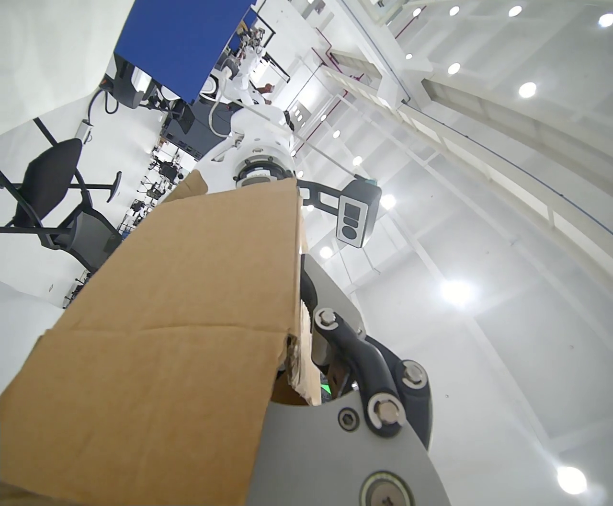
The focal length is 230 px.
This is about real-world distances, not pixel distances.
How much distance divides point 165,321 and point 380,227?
6.960 m

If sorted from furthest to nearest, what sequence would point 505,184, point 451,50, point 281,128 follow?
point 451,50, point 505,184, point 281,128

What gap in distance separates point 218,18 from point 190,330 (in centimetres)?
146.8

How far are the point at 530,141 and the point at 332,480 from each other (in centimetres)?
692.7

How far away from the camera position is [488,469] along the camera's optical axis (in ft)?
12.048

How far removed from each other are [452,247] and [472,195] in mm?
1260

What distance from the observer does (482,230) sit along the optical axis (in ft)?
15.647

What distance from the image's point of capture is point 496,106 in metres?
4.545

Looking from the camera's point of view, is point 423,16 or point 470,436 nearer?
point 470,436

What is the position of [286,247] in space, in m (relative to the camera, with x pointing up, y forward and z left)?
(0.004, 0.084, 0.004)

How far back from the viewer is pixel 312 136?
8794 mm

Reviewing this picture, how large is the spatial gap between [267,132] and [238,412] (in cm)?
28.2

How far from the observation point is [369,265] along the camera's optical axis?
6.327 m

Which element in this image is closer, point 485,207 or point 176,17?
point 176,17

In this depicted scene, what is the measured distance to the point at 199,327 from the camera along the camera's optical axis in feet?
0.204

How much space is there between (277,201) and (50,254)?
381.9cm

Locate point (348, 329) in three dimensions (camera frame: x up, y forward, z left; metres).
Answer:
(-0.026, 0.085, -0.019)

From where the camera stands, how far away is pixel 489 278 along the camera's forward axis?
14.702 feet

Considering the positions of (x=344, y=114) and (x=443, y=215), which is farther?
(x=344, y=114)

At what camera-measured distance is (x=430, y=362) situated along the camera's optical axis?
4.767 meters

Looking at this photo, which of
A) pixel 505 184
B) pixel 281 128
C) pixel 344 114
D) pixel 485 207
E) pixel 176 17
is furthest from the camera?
pixel 344 114

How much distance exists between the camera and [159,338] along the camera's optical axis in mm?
61

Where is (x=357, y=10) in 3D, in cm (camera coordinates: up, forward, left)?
(550.5, 467.7, -132.0)
